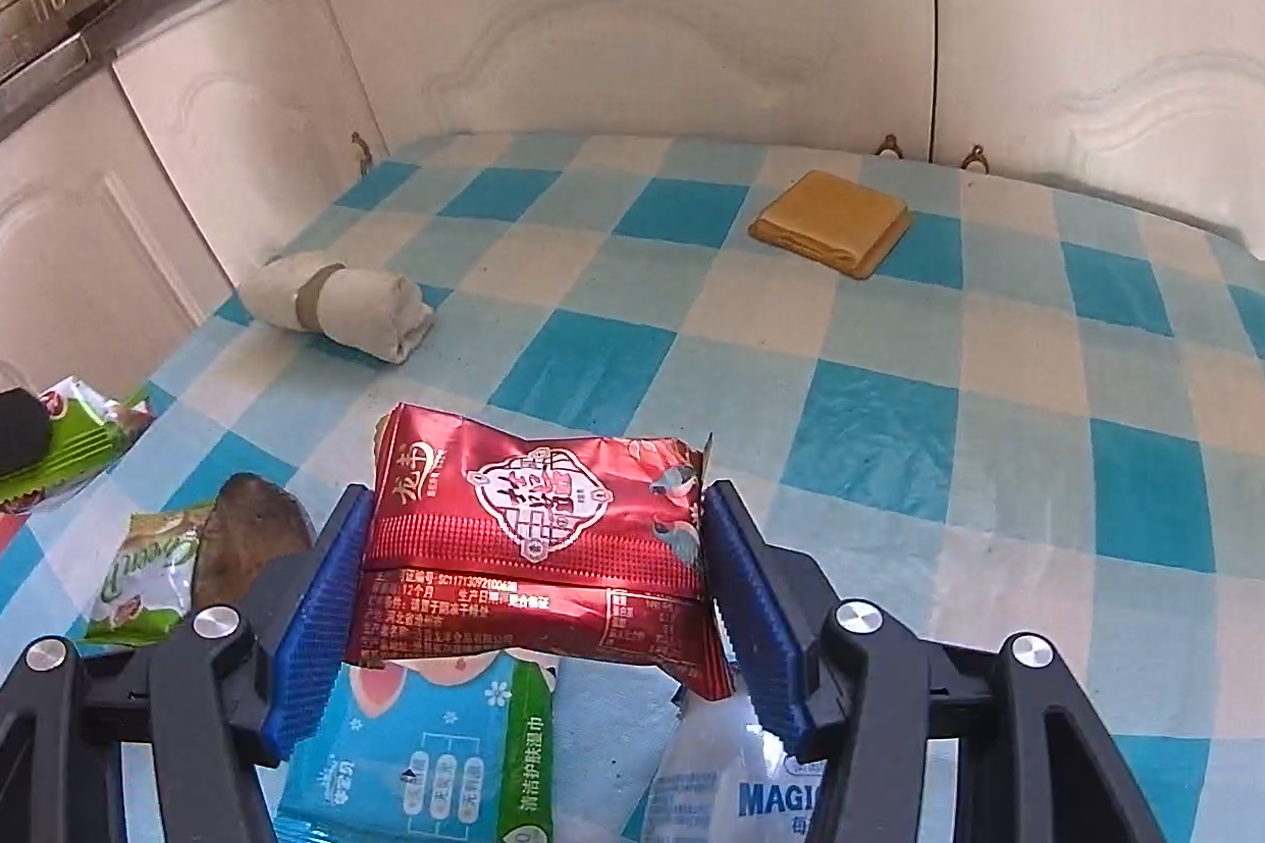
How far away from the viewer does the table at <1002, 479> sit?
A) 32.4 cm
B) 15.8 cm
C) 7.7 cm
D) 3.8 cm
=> B
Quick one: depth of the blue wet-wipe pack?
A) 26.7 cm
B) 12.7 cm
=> B
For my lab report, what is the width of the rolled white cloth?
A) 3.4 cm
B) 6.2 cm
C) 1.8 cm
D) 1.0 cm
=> A
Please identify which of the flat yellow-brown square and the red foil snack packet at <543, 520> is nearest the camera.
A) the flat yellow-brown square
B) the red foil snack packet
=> B
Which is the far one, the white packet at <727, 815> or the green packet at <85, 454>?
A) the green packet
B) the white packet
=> A
